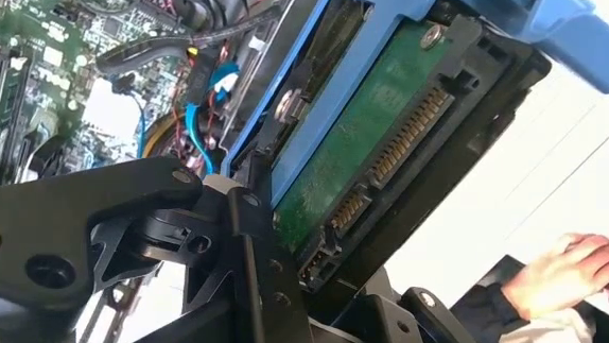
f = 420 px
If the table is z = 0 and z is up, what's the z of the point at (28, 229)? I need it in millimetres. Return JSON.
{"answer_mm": 300}

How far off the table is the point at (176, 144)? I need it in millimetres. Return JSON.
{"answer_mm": 43}

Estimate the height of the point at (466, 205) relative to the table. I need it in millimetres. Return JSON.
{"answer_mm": 0}

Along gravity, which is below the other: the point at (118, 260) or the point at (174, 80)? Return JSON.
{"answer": "point at (174, 80)"}

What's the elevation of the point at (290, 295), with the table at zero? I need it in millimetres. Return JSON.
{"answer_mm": 298}

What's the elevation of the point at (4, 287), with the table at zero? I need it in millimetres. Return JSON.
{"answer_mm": 313}

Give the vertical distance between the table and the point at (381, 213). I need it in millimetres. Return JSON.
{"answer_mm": 277}

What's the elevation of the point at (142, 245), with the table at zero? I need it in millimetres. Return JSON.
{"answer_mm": 277}

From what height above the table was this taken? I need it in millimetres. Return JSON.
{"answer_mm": 360}

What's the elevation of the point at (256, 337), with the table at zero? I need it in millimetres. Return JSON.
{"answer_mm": 311}

